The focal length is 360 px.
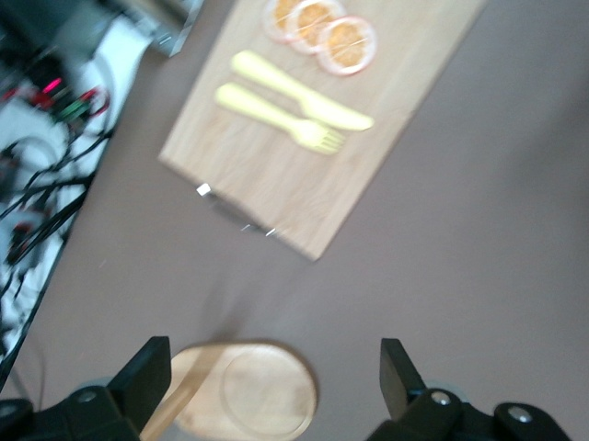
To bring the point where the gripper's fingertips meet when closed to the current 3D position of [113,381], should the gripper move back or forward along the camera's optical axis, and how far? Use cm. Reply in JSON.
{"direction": "back", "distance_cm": 4.7}

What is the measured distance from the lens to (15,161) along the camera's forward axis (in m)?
0.527

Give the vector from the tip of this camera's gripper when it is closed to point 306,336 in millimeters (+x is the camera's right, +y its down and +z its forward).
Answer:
(22, 81, 290)

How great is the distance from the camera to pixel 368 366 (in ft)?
1.444

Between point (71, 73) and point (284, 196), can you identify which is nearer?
point (284, 196)

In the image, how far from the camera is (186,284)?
0.485 metres

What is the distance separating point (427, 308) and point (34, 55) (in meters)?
0.602

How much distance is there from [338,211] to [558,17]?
0.968 ft

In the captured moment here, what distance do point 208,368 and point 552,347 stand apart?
0.416m

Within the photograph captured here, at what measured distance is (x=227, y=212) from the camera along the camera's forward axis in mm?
458

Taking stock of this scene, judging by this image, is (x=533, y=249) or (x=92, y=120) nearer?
(x=533, y=249)

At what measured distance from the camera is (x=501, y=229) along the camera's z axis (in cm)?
38.8

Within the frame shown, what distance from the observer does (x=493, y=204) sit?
38.7cm

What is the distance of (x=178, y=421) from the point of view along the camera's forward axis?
0.500 m

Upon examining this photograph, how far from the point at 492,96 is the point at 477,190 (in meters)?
0.100

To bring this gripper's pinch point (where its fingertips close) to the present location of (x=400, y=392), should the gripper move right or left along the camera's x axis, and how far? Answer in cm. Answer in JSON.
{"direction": "right", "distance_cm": 4.5}

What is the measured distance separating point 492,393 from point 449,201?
22.9cm

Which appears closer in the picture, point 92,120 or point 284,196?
point 284,196

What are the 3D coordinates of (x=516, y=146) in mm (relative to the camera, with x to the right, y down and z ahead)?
(234, -83, 377)

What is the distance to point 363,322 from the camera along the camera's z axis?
17.14 inches

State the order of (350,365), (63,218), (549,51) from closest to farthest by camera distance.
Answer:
(549,51)
(350,365)
(63,218)

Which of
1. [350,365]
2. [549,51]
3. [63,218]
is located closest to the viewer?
[549,51]

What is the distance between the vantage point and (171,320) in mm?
496

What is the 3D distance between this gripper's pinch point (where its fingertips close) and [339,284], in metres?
0.280

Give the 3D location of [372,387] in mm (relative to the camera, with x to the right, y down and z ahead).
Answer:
(93, 203, 442)

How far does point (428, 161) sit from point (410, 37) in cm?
13.2

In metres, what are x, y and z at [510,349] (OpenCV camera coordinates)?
(0.241, 0.142, 0.400)
